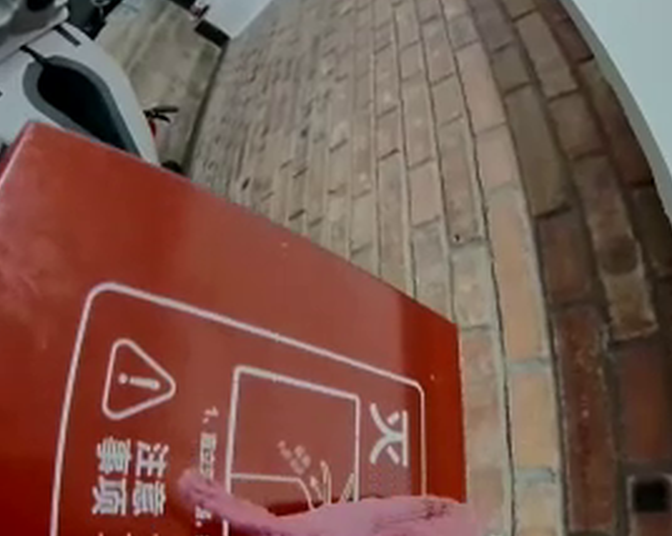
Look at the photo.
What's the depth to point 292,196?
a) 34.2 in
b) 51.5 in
a) 34.2 in
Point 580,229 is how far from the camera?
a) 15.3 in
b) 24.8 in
a) 15.3 in
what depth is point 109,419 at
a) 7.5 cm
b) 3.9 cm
a) 7.5 cm
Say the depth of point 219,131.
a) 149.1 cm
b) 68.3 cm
a) 149.1 cm
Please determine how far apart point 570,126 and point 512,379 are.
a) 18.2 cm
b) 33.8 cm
b) 33.8 cm
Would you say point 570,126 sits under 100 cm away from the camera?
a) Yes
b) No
a) Yes
